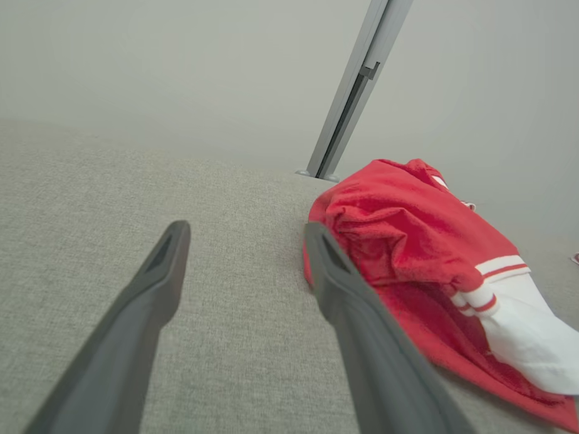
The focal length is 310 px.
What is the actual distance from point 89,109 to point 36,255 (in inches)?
20.88

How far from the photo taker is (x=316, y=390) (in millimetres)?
179

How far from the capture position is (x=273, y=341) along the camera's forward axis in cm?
19.4

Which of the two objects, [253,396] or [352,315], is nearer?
[352,315]

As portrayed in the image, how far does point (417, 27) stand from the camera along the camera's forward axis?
1.928ft

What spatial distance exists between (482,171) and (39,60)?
3.276 feet

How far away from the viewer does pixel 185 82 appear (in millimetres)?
586

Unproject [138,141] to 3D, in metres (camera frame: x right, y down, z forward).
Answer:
(-0.329, -0.166, 0.640)

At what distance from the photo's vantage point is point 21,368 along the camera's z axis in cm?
13.8

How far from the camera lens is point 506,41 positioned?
61.8cm

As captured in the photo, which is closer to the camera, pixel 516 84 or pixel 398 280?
pixel 398 280

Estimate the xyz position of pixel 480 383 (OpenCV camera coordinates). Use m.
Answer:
(0.118, 0.104, 0.202)

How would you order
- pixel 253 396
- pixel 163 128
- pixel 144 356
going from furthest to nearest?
1. pixel 163 128
2. pixel 253 396
3. pixel 144 356

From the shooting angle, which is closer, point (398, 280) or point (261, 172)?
point (398, 280)

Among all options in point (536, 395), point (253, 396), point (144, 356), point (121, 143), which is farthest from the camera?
point (121, 143)

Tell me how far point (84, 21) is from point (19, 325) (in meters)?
0.585

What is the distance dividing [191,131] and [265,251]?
0.482 m

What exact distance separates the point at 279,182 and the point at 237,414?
10.26 inches

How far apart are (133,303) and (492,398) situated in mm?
241

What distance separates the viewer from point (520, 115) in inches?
28.11

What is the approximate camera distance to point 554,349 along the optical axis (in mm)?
204

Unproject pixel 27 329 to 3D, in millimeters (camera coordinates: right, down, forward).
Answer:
(-142, 62, 152)

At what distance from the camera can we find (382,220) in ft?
0.717
